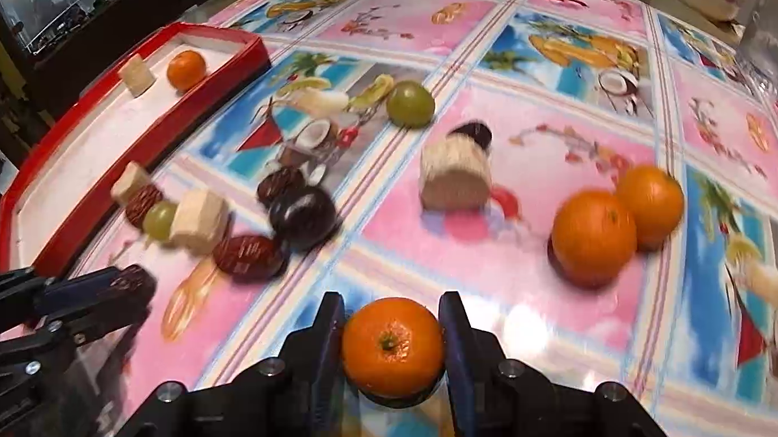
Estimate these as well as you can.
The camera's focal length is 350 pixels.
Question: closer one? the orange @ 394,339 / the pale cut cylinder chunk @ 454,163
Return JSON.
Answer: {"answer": "orange"}

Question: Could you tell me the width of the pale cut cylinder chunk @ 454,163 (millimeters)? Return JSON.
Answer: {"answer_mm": 28}

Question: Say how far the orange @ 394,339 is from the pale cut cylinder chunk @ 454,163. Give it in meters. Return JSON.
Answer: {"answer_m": 0.070}

